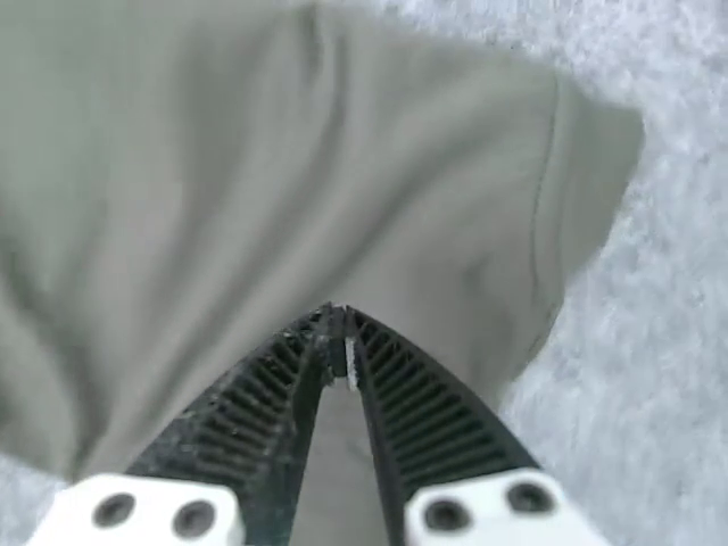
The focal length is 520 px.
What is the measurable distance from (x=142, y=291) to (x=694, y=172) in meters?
0.178

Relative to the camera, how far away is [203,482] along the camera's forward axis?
3.22 inches

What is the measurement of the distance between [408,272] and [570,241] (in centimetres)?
5.2

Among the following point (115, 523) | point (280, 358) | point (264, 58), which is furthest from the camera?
point (264, 58)

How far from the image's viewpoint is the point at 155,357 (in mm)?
170

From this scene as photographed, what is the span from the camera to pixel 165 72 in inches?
5.77

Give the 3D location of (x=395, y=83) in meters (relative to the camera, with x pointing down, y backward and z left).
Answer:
(-0.053, -0.150, -0.011)

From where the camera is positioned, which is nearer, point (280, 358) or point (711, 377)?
point (280, 358)

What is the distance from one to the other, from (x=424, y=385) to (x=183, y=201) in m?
0.096

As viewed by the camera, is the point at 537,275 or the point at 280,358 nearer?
the point at 280,358

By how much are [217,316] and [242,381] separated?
0.224ft

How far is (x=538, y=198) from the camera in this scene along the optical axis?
0.519ft

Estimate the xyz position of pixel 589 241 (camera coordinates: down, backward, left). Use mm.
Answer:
(-8, -167, -75)

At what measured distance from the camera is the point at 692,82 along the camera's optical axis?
0.506ft

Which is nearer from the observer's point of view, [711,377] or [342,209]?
[342,209]

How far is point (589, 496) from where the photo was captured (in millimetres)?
196

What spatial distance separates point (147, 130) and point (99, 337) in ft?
0.228

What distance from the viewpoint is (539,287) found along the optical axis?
0.167 meters

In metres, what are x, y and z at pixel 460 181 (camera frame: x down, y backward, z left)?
(-0.026, -0.160, -0.032)

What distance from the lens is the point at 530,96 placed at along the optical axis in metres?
0.153

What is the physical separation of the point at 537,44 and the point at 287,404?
122mm

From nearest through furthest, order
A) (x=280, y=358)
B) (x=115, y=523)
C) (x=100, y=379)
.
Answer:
(x=115, y=523), (x=280, y=358), (x=100, y=379)

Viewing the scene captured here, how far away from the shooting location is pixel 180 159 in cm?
15.3
